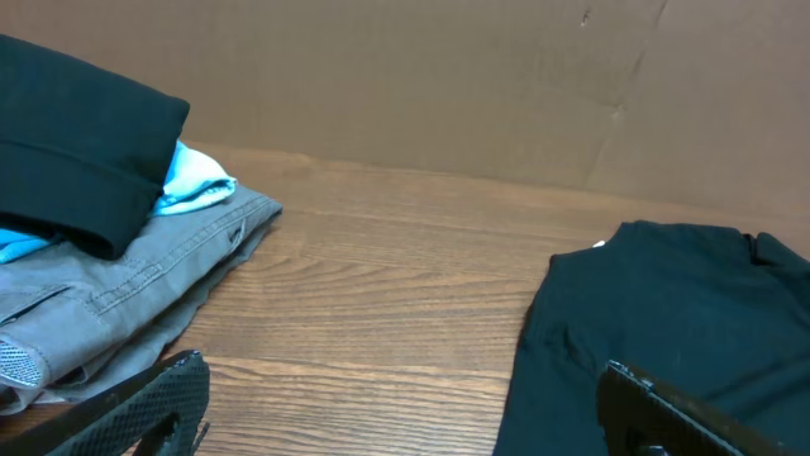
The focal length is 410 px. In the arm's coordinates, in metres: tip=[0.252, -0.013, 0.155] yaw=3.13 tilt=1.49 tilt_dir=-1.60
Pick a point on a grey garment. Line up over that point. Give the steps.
Grey garment: at (82, 302)
Spot straight below the gripper: below the image
Offset right in the image: about -0.156 m
Offset up in the image: about 0.099 m
Image right, in the arm's axes = (cos(yaw), sin(yaw)) = (cos(3.13), sin(3.13)) = (-1.000, 0.012)
Image up, in the arm's axes = (-sin(yaw), cos(yaw)) = (-0.012, -1.000)
Move = offset right * image right + offset up * image up = -0.156 * (-1.000, 0.012) + 0.099 * (-0.012, -1.000) = (0.155, -0.101) m
Goal = tip + move = (0.252, -0.013) + (0.155, -0.101) = (0.407, -0.114) m
Length of the move = sqrt(0.155^2 + (-0.101)^2) = 0.185 m
Lined up to begin with (within 0.02 m)? 0.185 >= 0.02, so no
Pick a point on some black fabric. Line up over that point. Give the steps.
Black fabric: at (91, 126)
Spot straight below the gripper: below the image
Offset right in the image: about -0.215 m
Offset up in the image: about 0.215 m
Image right, in the arm's axes = (cos(yaw), sin(yaw)) = (cos(3.13), sin(3.13)) = (-1.000, 0.012)
Image up, in the arm's axes = (-sin(yaw), cos(yaw)) = (-0.012, -1.000)
Move = offset right * image right + offset up * image up = -0.215 * (-1.000, 0.012) + 0.215 * (-0.012, -1.000) = (0.212, -0.218) m
Goal = tip + move = (0.252, -0.013) + (0.212, -0.218) = (0.464, -0.231) m
Length of the move = sqrt(0.212^2 + (-0.218)^2) = 0.304 m
Lined up to begin with (within 0.02 m)? 0.304 >= 0.02, so no
